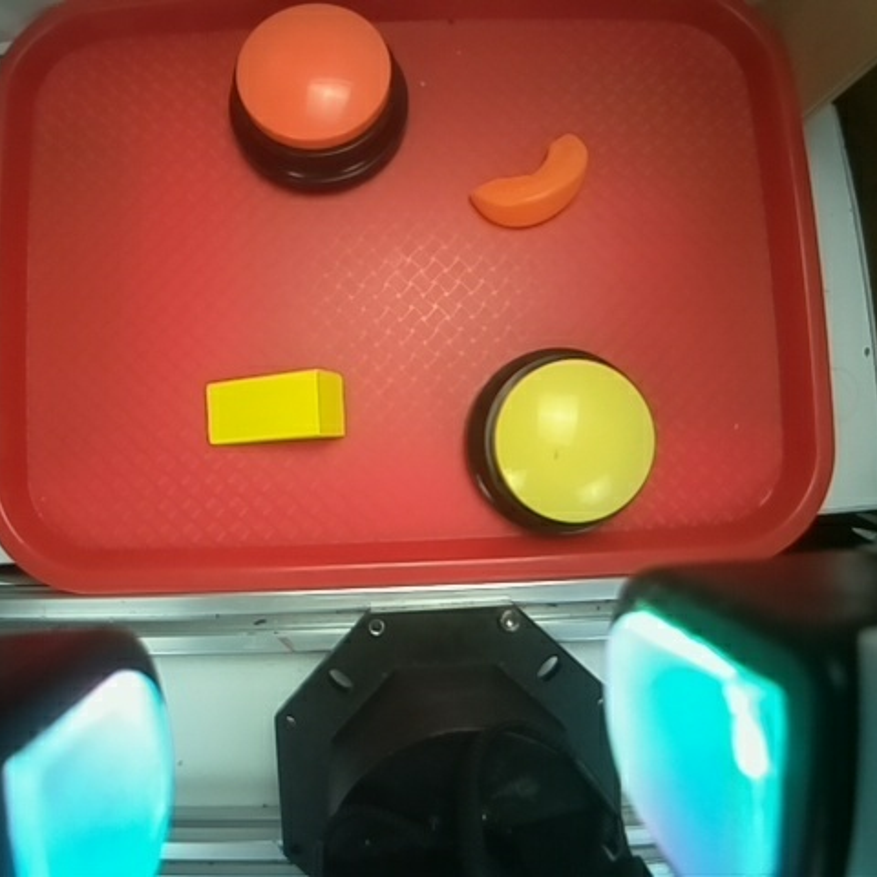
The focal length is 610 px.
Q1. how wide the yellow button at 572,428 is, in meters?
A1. approximately 0.070 meters

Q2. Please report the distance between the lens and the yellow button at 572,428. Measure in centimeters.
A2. approximately 25.8 centimeters

